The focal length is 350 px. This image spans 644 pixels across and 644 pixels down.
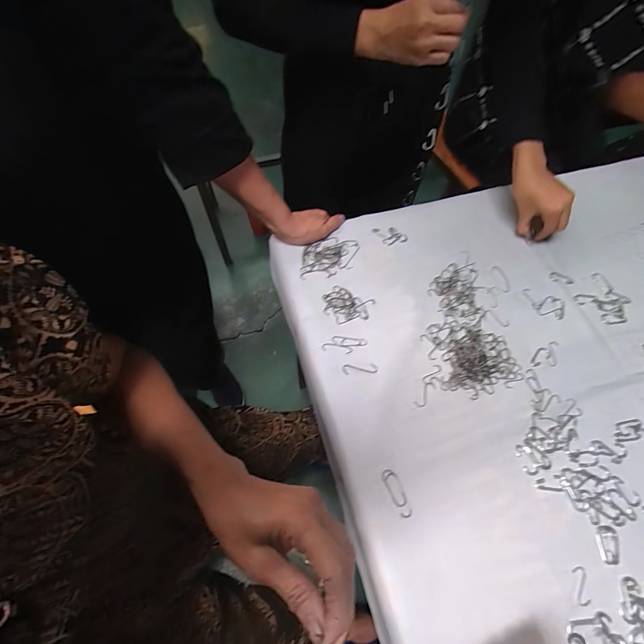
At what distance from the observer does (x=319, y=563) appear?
0.209 meters

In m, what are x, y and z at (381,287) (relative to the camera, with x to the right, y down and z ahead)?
(0.094, -0.055, 0.543)

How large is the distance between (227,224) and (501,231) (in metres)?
1.309

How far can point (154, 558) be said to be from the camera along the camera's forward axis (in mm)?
389

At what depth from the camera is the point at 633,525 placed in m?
0.399

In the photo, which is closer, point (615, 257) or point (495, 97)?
point (615, 257)

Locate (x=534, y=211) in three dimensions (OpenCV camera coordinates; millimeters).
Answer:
(340, -177, 555)

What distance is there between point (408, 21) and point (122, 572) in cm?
69.6

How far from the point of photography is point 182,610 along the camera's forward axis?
0.438 m

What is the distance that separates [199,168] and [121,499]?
400 millimetres

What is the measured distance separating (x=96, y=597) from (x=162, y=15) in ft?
1.742

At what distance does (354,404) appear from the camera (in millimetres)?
458

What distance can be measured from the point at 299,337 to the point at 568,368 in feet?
1.260

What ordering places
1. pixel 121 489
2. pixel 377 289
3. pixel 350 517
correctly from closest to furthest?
pixel 121 489, pixel 350 517, pixel 377 289

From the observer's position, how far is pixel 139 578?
1.187ft

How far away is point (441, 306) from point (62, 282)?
46.7 centimetres

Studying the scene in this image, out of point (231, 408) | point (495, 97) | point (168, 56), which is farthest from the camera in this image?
point (495, 97)

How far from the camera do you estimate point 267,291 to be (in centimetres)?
143.4

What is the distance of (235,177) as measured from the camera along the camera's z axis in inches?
17.87

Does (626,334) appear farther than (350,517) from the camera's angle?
Yes

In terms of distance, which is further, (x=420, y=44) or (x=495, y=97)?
(x=495, y=97)

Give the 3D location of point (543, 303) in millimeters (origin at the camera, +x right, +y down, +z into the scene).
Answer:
(345, -28, 539)

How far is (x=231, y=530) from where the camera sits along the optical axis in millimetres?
231
